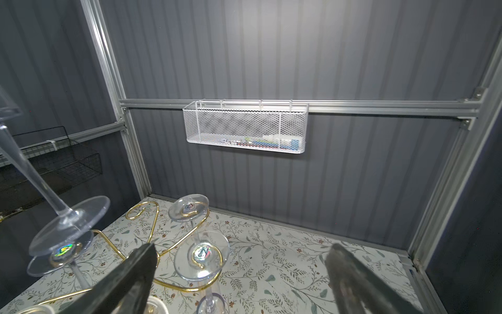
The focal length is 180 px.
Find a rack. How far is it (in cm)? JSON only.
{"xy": [257, 124], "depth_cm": 55.2}
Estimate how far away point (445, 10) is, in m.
0.39
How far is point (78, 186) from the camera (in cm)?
70.1
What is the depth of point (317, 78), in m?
0.52
